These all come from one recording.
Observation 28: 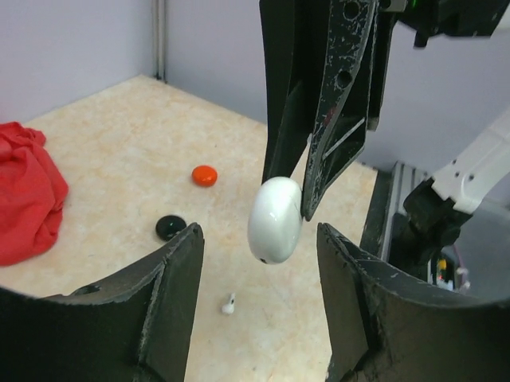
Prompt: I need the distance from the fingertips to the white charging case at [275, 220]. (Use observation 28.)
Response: 1.0 centimeters

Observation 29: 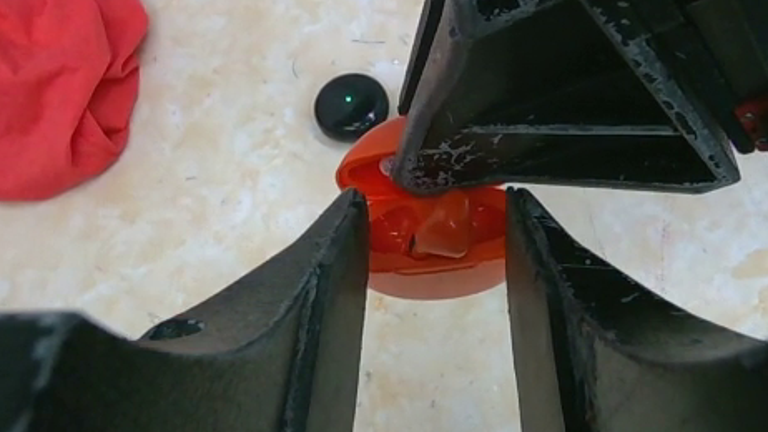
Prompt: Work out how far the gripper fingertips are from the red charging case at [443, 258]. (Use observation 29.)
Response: 1.9 centimeters

